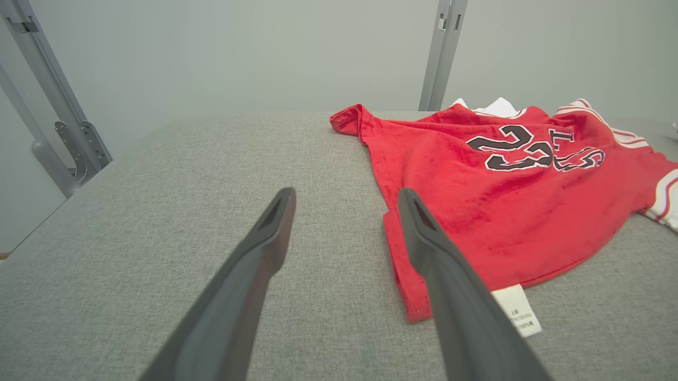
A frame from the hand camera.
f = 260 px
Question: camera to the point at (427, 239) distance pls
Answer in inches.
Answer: 3.1 inches

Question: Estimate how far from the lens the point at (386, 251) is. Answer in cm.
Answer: 21.0 centimeters

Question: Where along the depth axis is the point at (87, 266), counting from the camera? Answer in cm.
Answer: 19.8 centimeters

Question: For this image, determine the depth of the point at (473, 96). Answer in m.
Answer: 0.782 meters

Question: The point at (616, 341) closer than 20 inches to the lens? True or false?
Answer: true

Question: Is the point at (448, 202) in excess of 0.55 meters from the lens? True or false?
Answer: false

